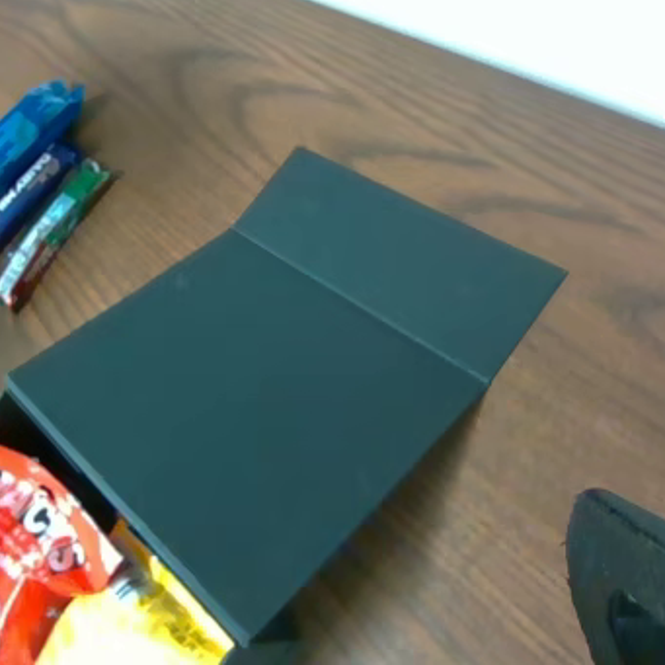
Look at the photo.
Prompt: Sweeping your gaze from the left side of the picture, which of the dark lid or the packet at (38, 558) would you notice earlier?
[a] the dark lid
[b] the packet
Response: [b] the packet

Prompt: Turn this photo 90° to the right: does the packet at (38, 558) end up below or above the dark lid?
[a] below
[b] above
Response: [b] above

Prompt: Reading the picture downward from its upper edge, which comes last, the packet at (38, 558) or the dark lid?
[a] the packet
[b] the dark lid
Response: [a] the packet

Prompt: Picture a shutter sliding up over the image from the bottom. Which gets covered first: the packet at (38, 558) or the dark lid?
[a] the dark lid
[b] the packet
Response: [b] the packet

